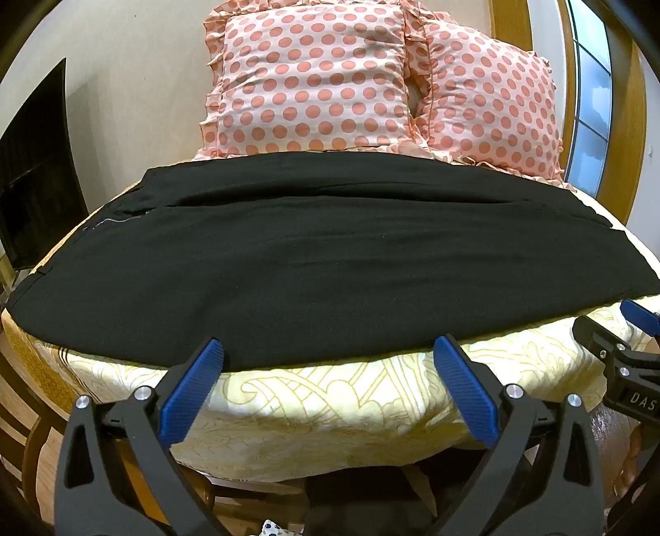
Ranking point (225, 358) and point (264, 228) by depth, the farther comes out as point (264, 228).
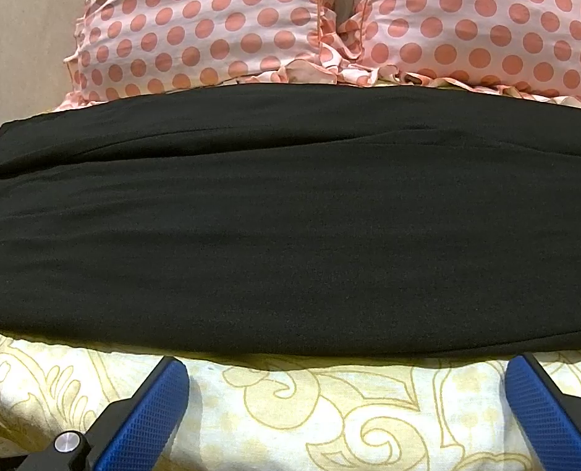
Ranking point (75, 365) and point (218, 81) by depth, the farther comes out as point (218, 81).
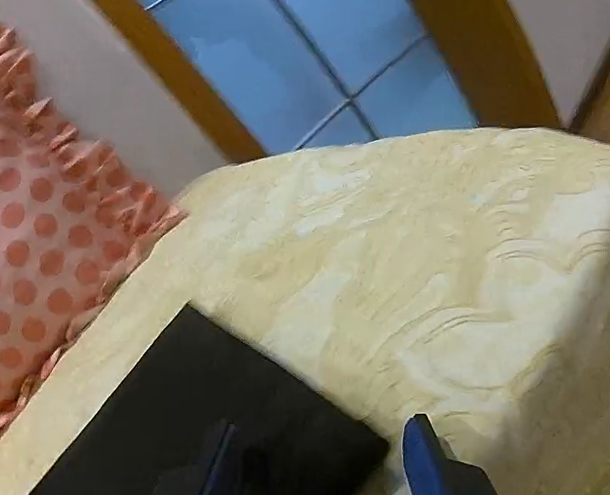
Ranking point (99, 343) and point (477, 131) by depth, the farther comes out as point (99, 343).
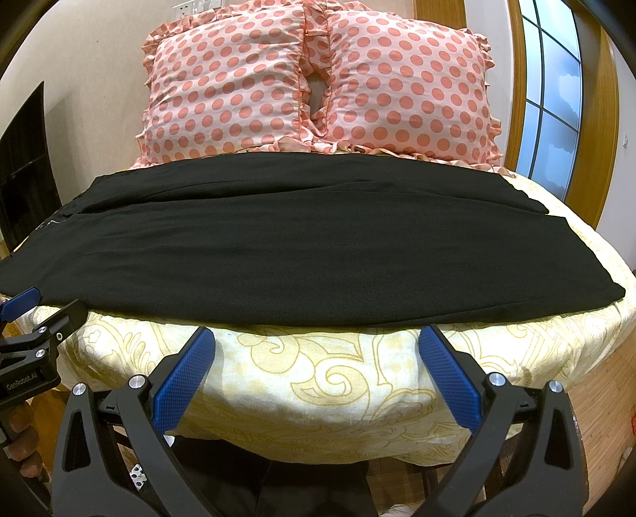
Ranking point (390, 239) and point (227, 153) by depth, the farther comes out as point (227, 153).
